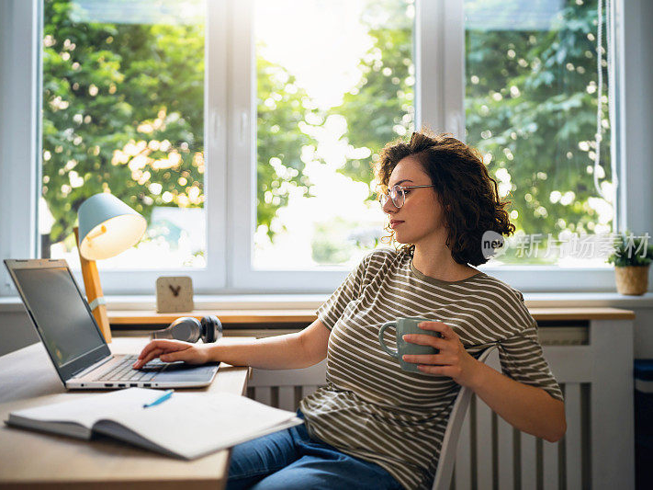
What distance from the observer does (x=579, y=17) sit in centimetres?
214

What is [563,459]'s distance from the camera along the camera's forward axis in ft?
6.11

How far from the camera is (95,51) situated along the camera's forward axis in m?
2.02

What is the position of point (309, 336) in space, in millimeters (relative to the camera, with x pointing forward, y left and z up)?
(1342, 44, -239)

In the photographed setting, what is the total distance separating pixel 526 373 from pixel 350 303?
17.4 inches

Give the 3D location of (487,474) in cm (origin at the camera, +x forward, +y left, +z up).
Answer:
(179, -56, -80)

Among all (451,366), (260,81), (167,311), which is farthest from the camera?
(260,81)

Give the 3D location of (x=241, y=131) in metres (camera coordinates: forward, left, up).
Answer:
(2.00, 0.34, 0.45)

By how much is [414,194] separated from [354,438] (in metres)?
0.58

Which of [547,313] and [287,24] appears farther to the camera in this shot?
[287,24]

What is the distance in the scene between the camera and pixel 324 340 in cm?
134

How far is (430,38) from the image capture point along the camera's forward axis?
207 cm

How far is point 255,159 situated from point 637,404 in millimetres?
1650

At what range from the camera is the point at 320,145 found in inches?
80.5

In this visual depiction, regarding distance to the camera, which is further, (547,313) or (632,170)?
(632,170)

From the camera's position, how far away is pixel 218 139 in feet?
6.57

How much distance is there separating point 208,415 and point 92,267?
943 mm

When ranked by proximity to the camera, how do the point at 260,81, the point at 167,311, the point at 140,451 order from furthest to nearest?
the point at 260,81
the point at 167,311
the point at 140,451

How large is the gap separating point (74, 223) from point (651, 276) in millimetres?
2318

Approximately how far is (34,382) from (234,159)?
1175 millimetres

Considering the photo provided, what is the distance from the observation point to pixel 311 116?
80.6 inches

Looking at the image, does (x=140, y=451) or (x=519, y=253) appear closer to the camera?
(x=140, y=451)

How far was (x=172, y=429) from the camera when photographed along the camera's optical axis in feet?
2.28
